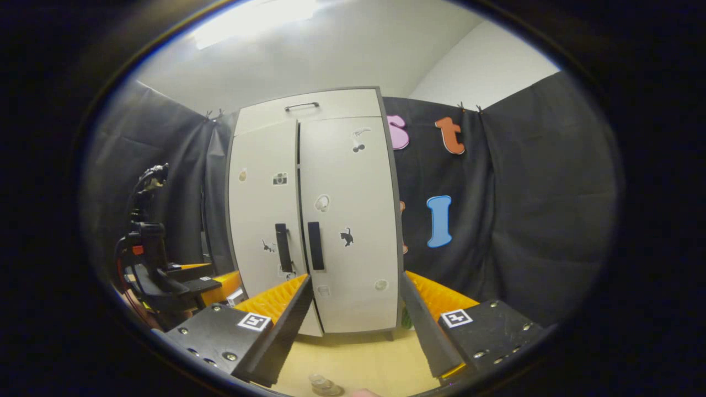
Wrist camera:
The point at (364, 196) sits 0.490 m from the camera.
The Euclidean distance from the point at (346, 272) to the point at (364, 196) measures 0.254 m.
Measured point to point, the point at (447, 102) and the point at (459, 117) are 0.700 m apart.
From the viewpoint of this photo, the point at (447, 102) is 1.344 m away.
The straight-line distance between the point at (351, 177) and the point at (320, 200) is 0.114 m.
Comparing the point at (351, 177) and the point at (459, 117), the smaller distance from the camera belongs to the point at (351, 177).
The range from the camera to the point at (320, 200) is 0.488 m.
